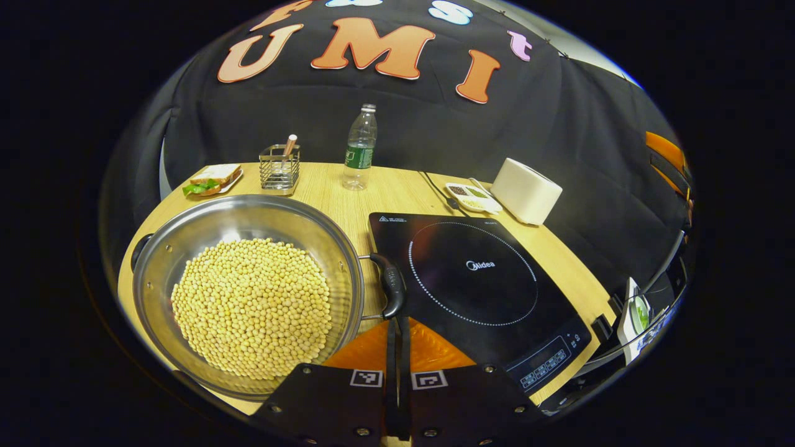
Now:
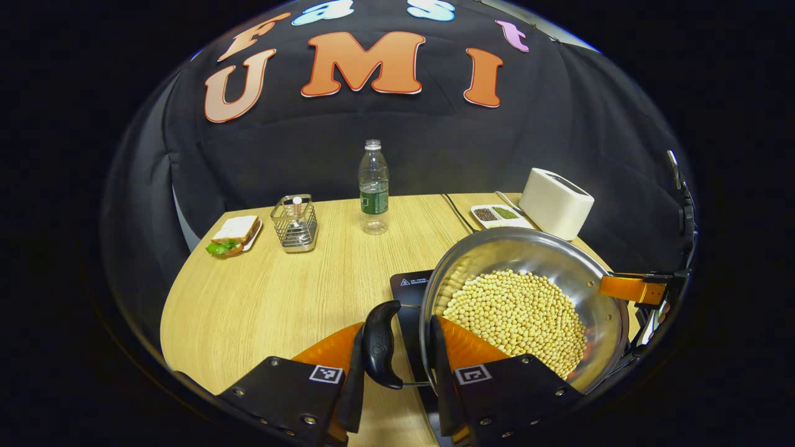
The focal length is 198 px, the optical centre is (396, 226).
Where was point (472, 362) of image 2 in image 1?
on the gripper
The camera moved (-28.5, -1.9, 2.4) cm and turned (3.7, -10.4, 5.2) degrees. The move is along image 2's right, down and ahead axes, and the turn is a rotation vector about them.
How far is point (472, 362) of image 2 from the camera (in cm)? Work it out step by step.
Match in image 1: it moves with the camera, so can't triangulate
Estimated depth ≈ 7.0 cm
